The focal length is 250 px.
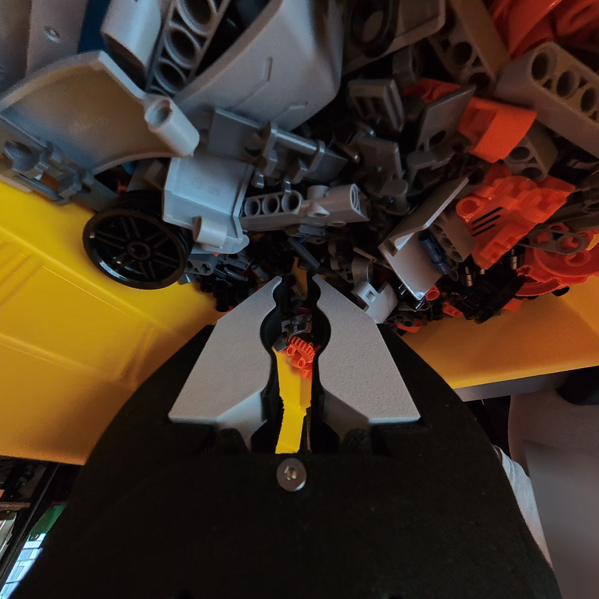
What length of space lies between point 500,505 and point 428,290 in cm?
8.5

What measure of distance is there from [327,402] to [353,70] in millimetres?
86

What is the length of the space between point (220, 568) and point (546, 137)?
0.400ft

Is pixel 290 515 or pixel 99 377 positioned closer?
pixel 290 515

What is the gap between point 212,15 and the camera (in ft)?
0.15

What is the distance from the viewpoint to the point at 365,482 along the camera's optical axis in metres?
0.05

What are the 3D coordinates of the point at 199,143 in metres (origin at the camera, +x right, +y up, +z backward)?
(-0.029, 0.046, -0.074)

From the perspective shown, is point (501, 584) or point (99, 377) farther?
point (99, 377)

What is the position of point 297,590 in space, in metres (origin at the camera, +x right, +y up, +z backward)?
(0.000, -0.043, -0.038)

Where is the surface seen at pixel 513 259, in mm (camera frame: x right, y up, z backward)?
(89, 17, -105)

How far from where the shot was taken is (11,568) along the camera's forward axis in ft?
9.36

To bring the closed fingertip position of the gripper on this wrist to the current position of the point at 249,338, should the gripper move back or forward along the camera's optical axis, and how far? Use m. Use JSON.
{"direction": "back", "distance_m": 0.064}

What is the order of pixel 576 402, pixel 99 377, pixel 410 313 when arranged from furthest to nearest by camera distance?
pixel 576 402, pixel 410 313, pixel 99 377

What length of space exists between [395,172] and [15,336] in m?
0.12

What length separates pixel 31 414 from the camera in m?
0.07

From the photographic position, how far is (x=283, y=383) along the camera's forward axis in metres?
0.19

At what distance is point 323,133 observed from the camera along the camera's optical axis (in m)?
0.07

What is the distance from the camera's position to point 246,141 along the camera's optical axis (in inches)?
2.48

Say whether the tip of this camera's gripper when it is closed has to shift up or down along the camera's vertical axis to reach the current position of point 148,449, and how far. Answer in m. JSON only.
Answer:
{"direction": "down", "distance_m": 0.049}

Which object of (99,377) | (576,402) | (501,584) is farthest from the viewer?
(576,402)

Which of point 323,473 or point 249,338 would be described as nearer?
point 323,473

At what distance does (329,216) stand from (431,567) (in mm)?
81

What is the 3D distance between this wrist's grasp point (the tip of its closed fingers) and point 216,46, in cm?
10.8

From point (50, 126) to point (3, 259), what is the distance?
0.136ft

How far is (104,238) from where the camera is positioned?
0.08 meters

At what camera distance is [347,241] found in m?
0.12

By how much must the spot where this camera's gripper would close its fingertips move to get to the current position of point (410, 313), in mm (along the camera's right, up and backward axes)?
(75, -24, -16)
